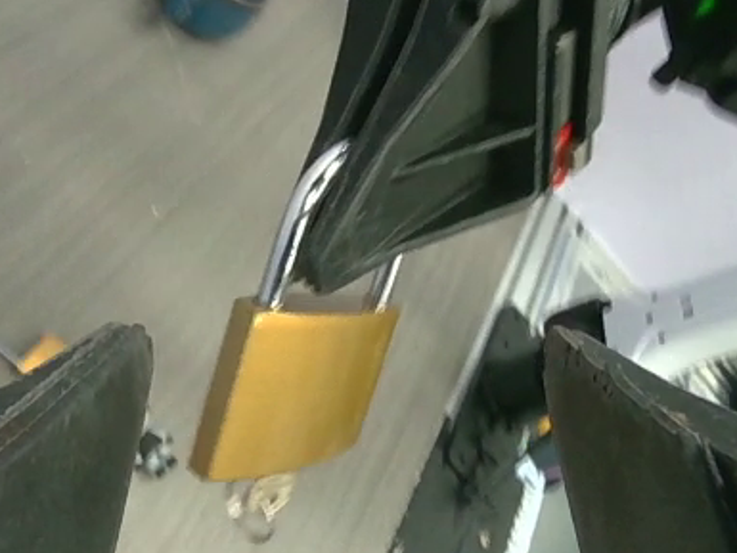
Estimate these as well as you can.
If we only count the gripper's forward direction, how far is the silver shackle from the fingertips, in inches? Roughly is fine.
2 inches.
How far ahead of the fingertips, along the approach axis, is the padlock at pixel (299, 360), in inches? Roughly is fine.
1 inch.
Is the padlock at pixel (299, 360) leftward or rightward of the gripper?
Left.
